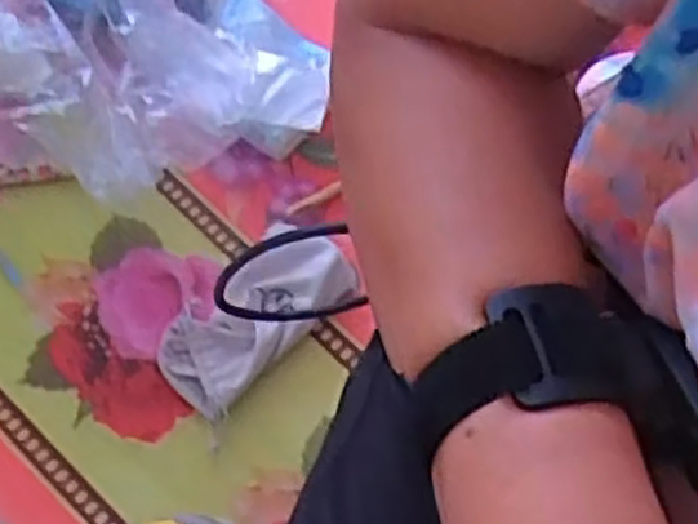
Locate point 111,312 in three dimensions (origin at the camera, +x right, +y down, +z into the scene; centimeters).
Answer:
(-17.9, 3.8, 72.4)

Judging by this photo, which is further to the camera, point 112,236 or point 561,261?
point 112,236

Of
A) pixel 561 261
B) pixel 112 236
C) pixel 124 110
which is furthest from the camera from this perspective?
pixel 112 236

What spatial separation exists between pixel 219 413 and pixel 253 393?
0.030m

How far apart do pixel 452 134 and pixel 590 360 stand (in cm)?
8.1

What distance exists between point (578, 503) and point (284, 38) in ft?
2.144

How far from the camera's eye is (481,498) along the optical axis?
0.862 ft

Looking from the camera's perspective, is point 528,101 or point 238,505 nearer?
point 528,101

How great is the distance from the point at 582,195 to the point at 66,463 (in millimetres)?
482

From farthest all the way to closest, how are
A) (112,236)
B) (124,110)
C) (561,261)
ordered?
(112,236), (124,110), (561,261)

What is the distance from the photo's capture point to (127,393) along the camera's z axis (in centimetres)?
69.8

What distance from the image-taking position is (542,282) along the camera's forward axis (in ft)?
0.952

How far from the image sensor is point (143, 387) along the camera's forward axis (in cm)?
70.4

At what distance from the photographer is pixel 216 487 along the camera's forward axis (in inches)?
27.03

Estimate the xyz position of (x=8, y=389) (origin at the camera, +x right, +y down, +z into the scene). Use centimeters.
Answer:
(-24.7, 9.2, 68.4)

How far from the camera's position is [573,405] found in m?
0.265

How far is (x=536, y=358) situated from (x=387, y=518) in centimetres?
6.6

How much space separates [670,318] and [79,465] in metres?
0.484

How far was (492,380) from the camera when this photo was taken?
10.70 inches

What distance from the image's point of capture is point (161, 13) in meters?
0.683

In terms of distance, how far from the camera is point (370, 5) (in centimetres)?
32.7

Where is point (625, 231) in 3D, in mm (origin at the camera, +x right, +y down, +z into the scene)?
(77, -8, 296)

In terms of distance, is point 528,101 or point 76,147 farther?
point 76,147
